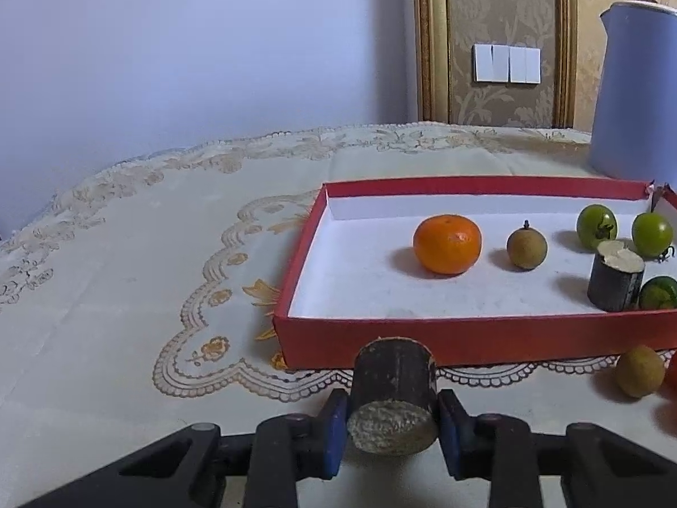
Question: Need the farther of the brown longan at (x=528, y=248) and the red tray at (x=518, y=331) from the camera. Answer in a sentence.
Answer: The brown longan is the farther one.

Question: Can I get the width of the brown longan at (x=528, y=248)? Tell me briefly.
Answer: Probably around 0.029 m.

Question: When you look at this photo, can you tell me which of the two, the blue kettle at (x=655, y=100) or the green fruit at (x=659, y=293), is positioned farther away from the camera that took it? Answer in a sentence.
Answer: I think the blue kettle.

